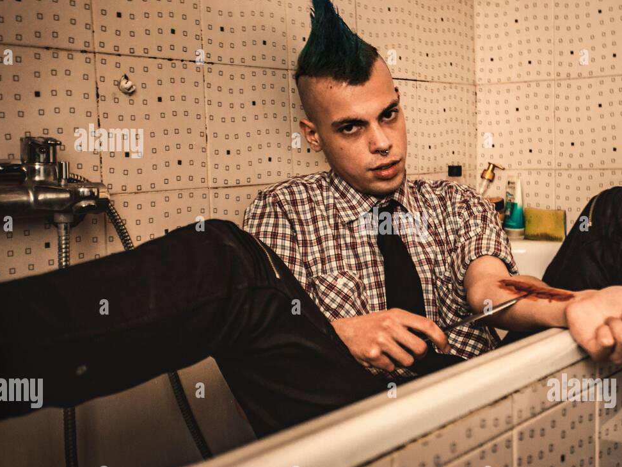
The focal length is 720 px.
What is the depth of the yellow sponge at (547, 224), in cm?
224.2
